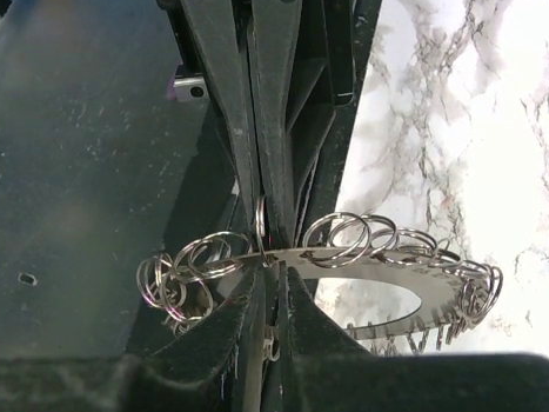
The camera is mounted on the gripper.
Input: I wonder if the spot at pixel (221, 150) is further away from the camera than the spot at pixel (305, 303). (Y/N)
Output: Y
Input: Measure how far the spot at pixel (191, 344) and the spot at pixel (221, 150) are from each other. Answer in mm.
Output: About 383 mm
Input: What's farther from the viewpoint: the spot at pixel (482, 245) or the spot at pixel (191, 344)?
Output: The spot at pixel (482, 245)
Input: How much distance separates the camera from the spot at pixel (121, 38)? Answer in mm.
Output: About 580 mm
Input: Compare the spot at pixel (280, 117) with the spot at pixel (316, 326): which one is closer to the camera?
Output: The spot at pixel (316, 326)
